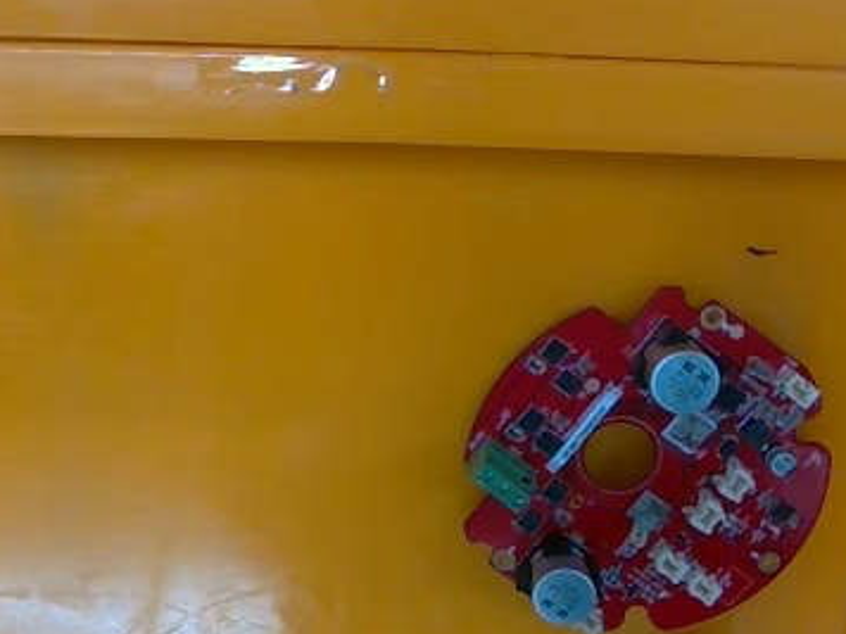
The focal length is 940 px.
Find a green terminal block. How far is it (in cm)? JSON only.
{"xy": [495, 468], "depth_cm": 23.1}
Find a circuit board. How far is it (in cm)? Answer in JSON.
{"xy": [733, 490], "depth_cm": 23.4}
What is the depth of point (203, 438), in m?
0.246
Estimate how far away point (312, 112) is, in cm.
15.4
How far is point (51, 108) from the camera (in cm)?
15.3
